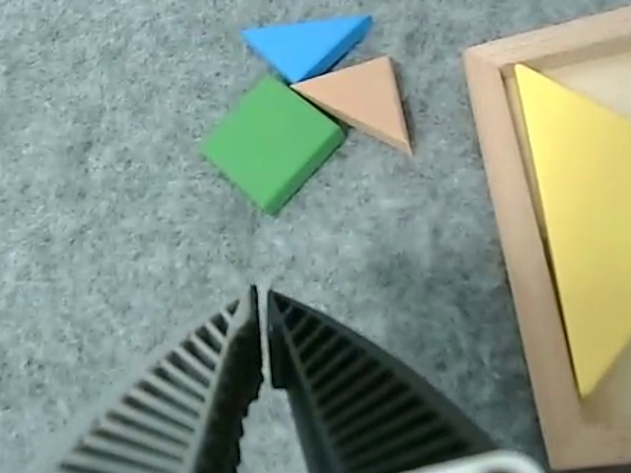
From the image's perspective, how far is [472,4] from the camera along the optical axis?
20.6cm

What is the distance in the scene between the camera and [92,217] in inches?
8.69

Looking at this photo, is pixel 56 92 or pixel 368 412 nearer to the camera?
pixel 368 412

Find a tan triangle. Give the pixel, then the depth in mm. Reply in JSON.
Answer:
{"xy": [364, 100], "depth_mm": 195}

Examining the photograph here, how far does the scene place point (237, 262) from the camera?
199mm

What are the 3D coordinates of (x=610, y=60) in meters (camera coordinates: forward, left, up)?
(0.181, -0.087, 0.052)

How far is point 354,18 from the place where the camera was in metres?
0.207

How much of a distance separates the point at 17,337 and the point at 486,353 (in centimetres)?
15.2

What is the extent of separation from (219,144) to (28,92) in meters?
0.098

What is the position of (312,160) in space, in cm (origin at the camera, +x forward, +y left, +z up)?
(19.6, 0.1, 2.4)

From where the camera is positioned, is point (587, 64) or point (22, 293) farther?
point (22, 293)

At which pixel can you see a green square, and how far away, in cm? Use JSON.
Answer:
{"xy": [275, 142], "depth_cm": 20.0}

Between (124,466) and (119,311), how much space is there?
130 mm

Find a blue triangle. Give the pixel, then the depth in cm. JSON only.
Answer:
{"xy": [308, 43], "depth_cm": 20.9}

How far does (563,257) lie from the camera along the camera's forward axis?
0.162 m

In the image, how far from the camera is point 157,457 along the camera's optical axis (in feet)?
0.273

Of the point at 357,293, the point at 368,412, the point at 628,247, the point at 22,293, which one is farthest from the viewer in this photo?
the point at 22,293

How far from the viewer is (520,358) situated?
167 millimetres

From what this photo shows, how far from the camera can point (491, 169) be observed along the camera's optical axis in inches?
6.93
